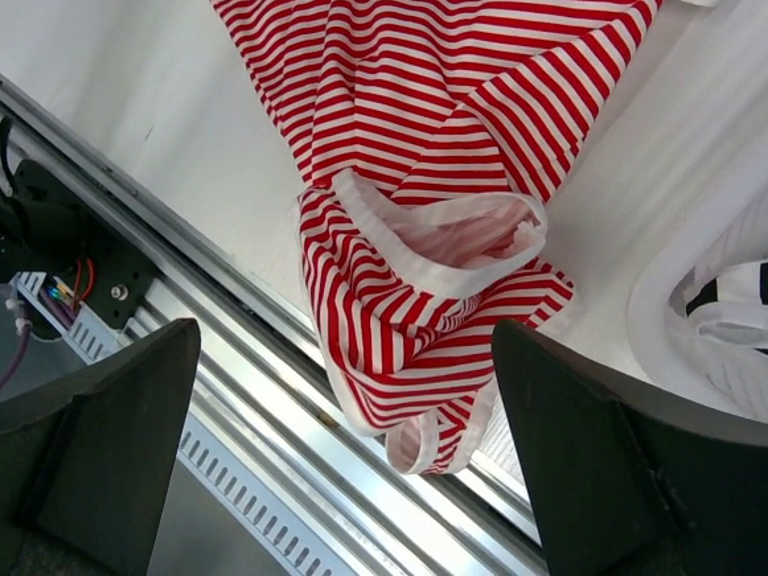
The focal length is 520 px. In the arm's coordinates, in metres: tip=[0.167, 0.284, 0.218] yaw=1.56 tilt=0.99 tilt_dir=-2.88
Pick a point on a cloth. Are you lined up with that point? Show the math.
Cloth: pixel (434, 79)
Going straight down, the gripper lands at: (413, 321)
Error right in the picture ≈ -0.013 m, after correcting for the viewing angle (in raw pixels, the point is right of the landing spot)
Error up in the picture ≈ 0.147 m
Picture right, in the arm's axes = (cos(yaw), sin(yaw)) = (cos(1.56), sin(1.56)) = (0.011, 1.000)
Picture up, in the arm's axes = (-sin(yaw), cos(yaw)) = (-1.000, 0.011)
Move = error right * picture right + error up * picture up = -0.013 * (0.011, 1.000) + 0.147 * (-1.000, 0.011) = (-0.147, -0.011) m
New position = tip + move = (0.167, 0.284) + (-0.147, -0.011) = (0.020, 0.273) m
Length of the move = sqrt((-0.147)^2 + (-0.011)^2) = 0.147 m
Lined up (within 0.02 m)? 0.147 >= 0.02, so no
